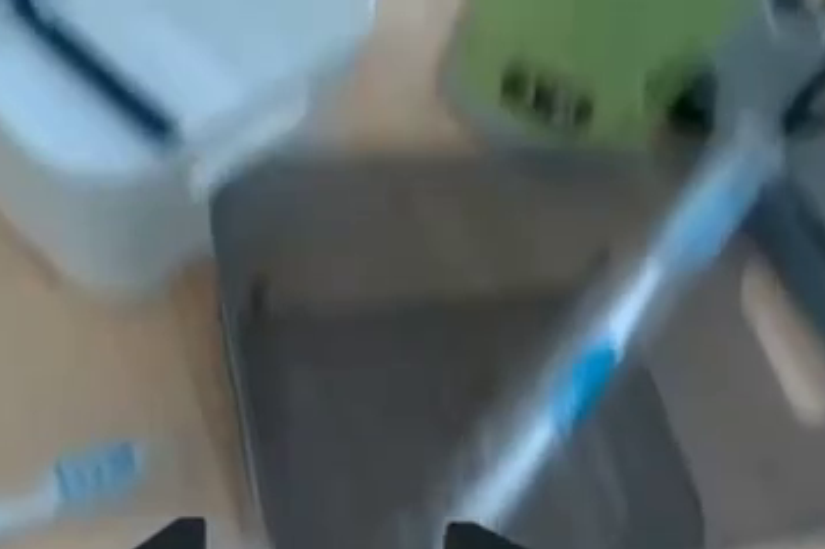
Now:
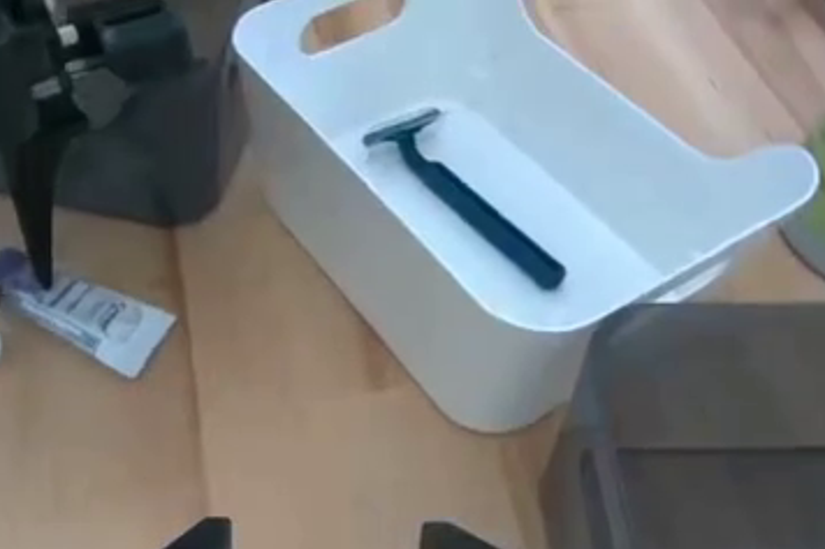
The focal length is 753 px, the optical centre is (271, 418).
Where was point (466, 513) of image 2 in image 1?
[143, 393]
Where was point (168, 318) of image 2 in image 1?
out of view
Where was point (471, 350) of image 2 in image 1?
[113, 222]
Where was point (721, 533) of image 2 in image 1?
[384, 383]
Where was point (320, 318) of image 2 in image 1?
out of view
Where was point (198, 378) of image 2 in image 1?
out of view
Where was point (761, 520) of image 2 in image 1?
[419, 366]
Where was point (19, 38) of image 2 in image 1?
moved
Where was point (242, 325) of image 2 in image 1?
out of view
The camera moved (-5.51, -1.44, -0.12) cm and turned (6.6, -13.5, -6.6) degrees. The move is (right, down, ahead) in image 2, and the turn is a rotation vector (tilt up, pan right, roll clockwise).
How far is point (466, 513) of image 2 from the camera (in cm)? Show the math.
In image 1: (143, 393)
Lens distortion: small
Corrected for the turn = (143, 393) rotated by (-6.6, 13.5, 6.6) degrees = (320, 476)
Shift in x = 320 - 466 = -146 px
Pixels from centre = 320 - 271 = 49 px
Depth = (focal length · move right - pixels from centre · move ahead) / shift = (753 · (-5.51) - 49 · (-0.12)) / (-146) = (-4149.03 - (-5.88)) / (-146) = -4143.15 / (-146) = 28.4 cm
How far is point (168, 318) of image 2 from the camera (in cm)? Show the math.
In image 1: out of view, so can't triangulate
Estimated depth ≈ 33.0 cm
